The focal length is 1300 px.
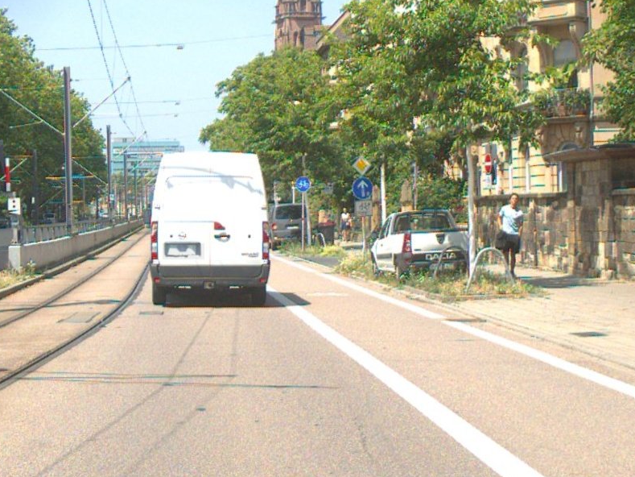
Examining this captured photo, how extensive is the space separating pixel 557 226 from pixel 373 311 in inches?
420

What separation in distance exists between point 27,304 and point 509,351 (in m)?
11.2

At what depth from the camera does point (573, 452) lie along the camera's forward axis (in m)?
8.61

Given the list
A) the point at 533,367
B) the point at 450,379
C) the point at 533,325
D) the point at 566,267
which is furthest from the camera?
the point at 566,267

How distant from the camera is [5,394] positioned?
10967 millimetres

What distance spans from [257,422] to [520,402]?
2485 mm

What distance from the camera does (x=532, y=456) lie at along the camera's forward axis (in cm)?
846

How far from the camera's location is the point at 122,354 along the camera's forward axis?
14234 millimetres

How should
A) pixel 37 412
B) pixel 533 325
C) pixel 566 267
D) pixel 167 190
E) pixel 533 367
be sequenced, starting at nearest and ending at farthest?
pixel 37 412
pixel 533 367
pixel 533 325
pixel 167 190
pixel 566 267

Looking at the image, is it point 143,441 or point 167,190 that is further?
point 167,190

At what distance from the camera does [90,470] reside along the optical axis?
7774 millimetres

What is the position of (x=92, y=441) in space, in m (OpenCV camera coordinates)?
(-1.53, 1.31, 8.78)

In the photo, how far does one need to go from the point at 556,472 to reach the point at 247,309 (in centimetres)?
1396

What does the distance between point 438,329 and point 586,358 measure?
3.85 m

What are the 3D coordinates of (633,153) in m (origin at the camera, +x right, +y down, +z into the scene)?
(6.31, -1.63, 26.65)

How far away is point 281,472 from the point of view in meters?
7.91

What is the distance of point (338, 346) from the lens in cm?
1561

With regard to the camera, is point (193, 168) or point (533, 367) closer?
point (533, 367)

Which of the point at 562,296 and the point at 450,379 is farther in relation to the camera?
the point at 562,296

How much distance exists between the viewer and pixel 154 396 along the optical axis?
10915 millimetres

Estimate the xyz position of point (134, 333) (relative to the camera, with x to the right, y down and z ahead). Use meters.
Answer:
(-2.40, 1.19, 16.89)

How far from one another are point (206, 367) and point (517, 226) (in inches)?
648

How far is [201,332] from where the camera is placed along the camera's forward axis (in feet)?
56.8
